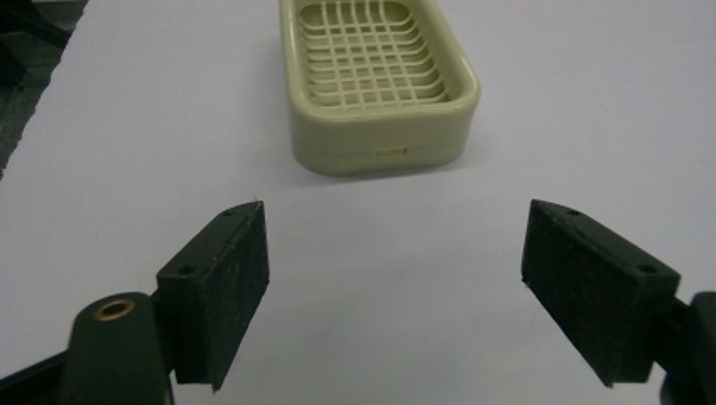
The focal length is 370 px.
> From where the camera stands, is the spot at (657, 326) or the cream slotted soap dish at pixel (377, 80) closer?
The spot at (657, 326), I think.
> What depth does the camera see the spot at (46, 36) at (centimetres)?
Around 98.0 centimetres.
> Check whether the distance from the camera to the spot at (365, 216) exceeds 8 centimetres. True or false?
True
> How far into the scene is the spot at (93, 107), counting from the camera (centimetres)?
18.9 centimetres.
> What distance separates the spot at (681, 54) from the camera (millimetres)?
Its depth is about 237 millimetres.
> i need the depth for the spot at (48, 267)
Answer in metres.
0.140 metres or so.
